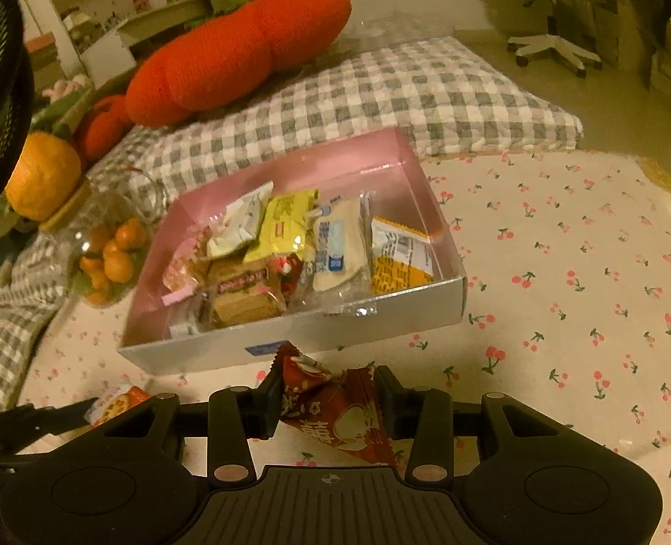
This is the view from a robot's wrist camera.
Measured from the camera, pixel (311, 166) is 13.2 in away.
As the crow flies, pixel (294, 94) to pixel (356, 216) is 9.2 in.
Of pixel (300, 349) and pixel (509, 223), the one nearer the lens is pixel (300, 349).
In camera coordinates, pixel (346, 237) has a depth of 8.5 in.
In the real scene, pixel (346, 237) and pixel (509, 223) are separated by 5.5 in, point to point.
